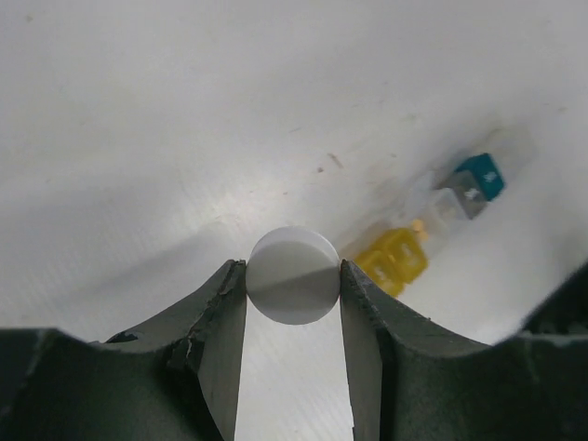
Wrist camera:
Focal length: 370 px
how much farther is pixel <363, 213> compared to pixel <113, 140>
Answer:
About 6.7 cm
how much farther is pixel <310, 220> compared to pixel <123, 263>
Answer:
About 4.9 cm
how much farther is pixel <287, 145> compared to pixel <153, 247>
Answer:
About 3.7 cm
